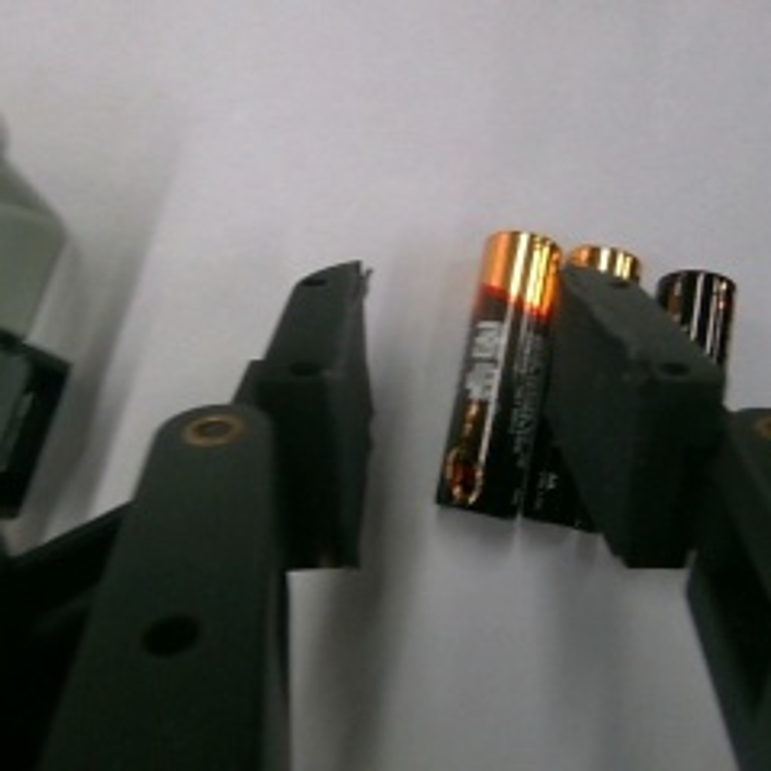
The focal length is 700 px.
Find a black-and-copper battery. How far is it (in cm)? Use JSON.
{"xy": [483, 467], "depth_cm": 11.5}
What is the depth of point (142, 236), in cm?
12.8
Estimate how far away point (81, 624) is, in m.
0.067
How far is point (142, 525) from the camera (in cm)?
6.4
